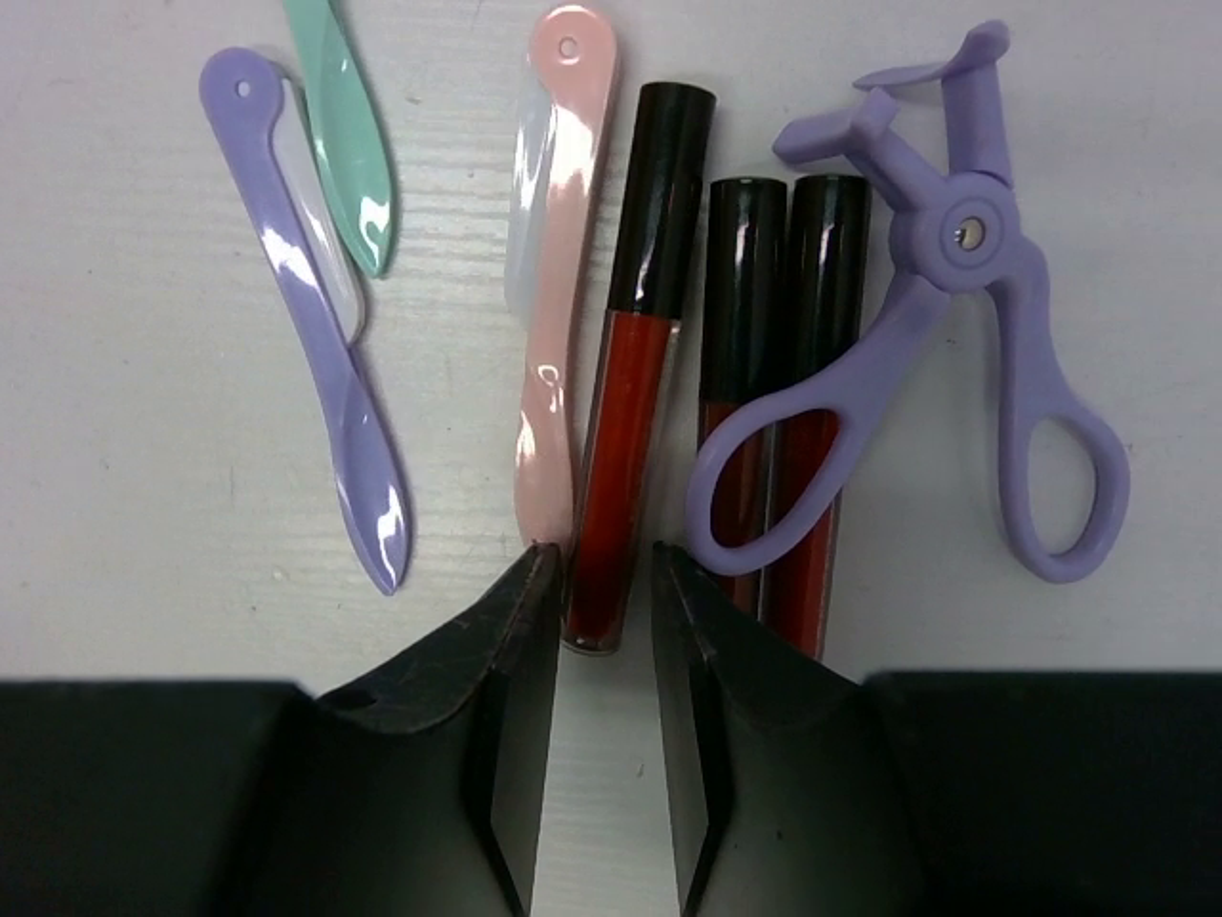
Would the left-right distance between the purple scissor-like curler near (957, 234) and the dark-red gloss tube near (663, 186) start shrinking if the purple scissor-like curler rolled toward the right of the picture?
No.
In the camera image, which one lacks the other on its left side: the dark-red gloss tube or the purple scissor-like curler?
The dark-red gloss tube.
